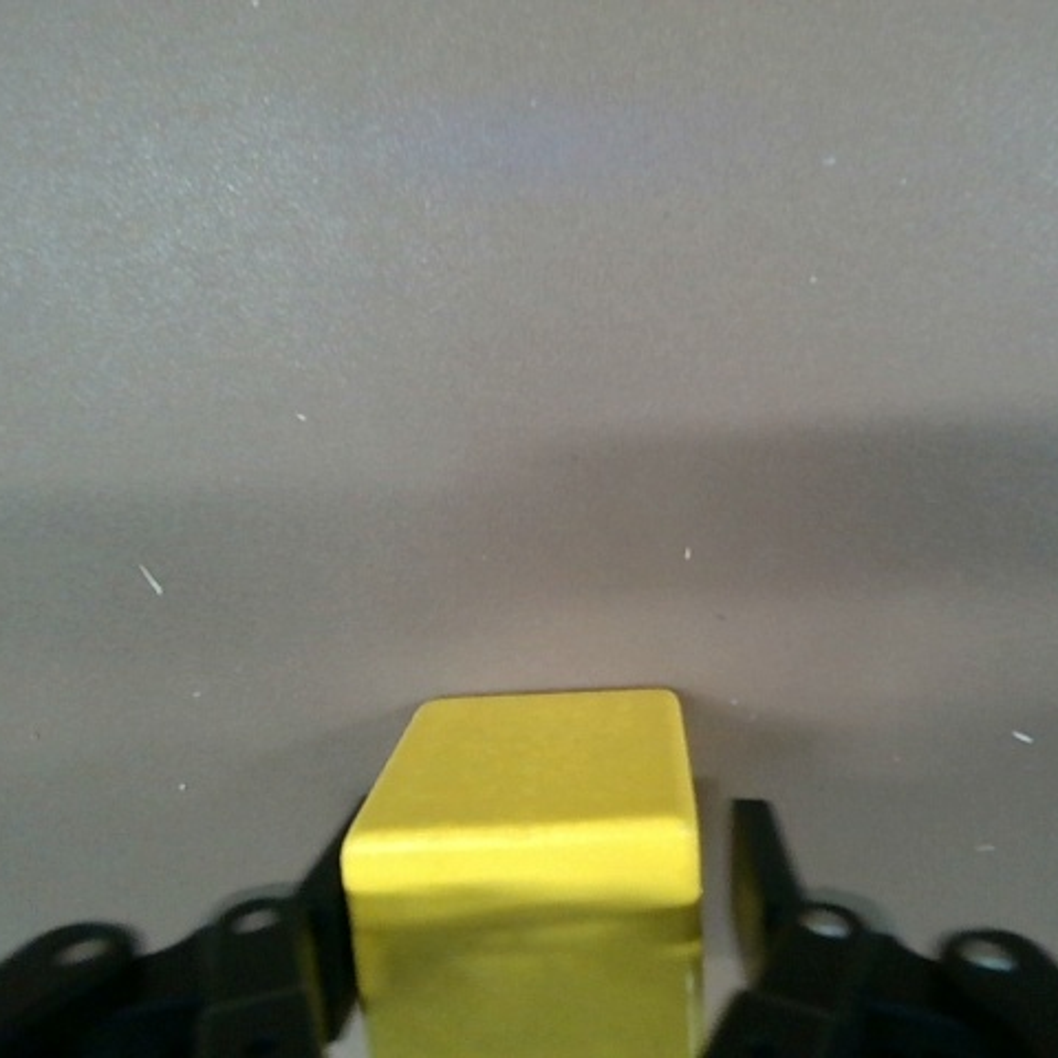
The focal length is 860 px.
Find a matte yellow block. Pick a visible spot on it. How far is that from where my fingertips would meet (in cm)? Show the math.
Where the fingertips would meet: pixel (573, 843), depth ≈ 16.4 cm
Matte yellow block: pixel (523, 865), depth ≈ 11.8 cm
Ahead = object depth - fingertip depth = 11.8 - 16.4 = -4.6 cm
Right of the fingertips ≈ -0.4 cm
Down from the fingertips ≈ -1.4 cm
Straight-line distance = sqrt(ahead^2 + right^2 + down^2) = sqrt((-4.6)^2 + (-0.4)^2 + (-1.4)^2) = 4.8 cm
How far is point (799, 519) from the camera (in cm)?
15.6
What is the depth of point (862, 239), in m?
0.145
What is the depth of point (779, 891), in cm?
12.3
